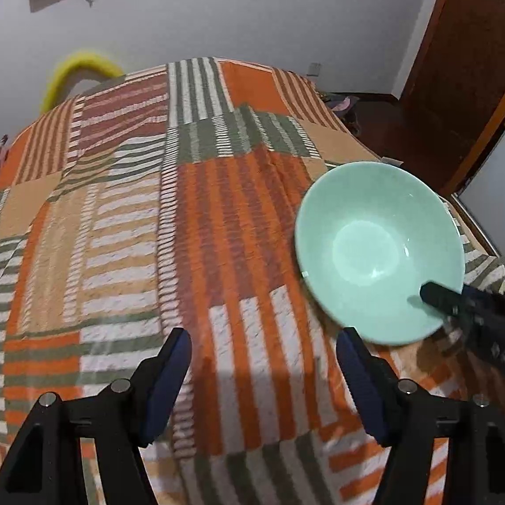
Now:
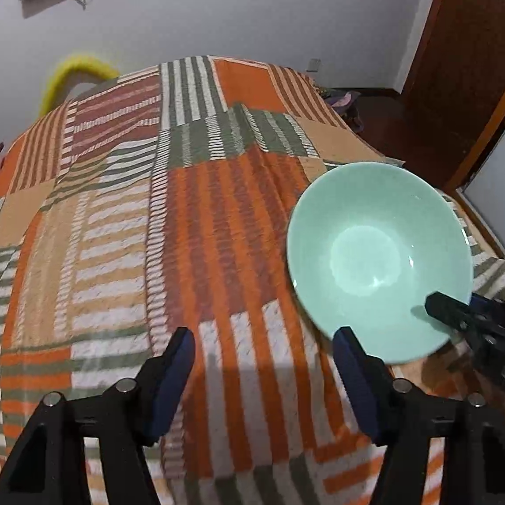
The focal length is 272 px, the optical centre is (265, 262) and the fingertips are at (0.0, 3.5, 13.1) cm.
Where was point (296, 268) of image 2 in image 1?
[303, 258]
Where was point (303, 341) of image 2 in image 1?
[308, 324]
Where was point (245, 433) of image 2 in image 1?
[255, 411]
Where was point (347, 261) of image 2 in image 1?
[348, 253]
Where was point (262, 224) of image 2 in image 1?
[269, 218]
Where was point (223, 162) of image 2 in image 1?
[230, 159]
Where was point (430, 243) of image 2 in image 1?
[430, 242]
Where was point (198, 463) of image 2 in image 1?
[209, 441]
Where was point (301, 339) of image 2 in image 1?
[307, 323]
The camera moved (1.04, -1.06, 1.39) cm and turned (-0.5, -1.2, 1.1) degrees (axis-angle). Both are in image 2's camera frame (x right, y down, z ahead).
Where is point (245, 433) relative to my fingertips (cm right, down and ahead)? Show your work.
Same point in image 1: (255, 411)
Lens distortion: too large to triangulate
Depth by eye ≈ 14.1 cm
Right of the camera ≈ -1.2 cm
Down from the camera ≈ 10.4 cm
From the fingertips = (right, down, depth) - fingertips = (-1.2, 10.4, 14.1) - (0.0, 3.5, 13.1) = (-1.2, 6.9, 1.0) cm
Between the fingers? no
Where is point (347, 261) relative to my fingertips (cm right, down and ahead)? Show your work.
Same point in image 1: (348, 253)
Lens distortion: small
Corrected for the turn = (348, 253) rotated by (0.5, 1.2, -1.1) degrees = (354, 249)
Parallax in y = 249 - 261 = -12 px
Pixels from centre = 249 - 262 = -13 px
Depth = (focal length · move down - pixels from centre · move ahead) / parallax = (272 · (-1.06) - (-13) · 1.39) / (-12) = (-288.32 - (-18.07)) / (-12) = -270.25 / (-12) = 22.5 cm
Right of the camera = (x - centre x) · depth / focal length = (347 - 265) · 22.5 / 272 = 6.8 cm
Down from the camera = (y - centre y) · depth / focal length = (261 - 262) · 22.5 / 272 = -0.1 cm
From the fingertips = (right, down, depth) - fingertips = (6.8, -0.1, 22.5) - (0.0, 3.5, 13.1) = (6.8, -3.6, 9.4) cm
Between the fingers? no
